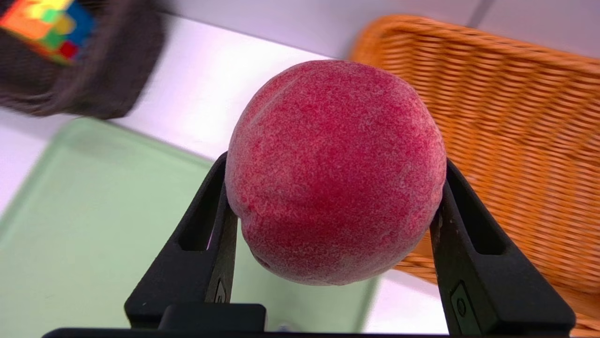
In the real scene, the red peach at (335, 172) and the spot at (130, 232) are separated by 0.31 m, point to point.
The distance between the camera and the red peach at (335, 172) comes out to 0.07 m.
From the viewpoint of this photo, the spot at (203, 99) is 0.36 m away.
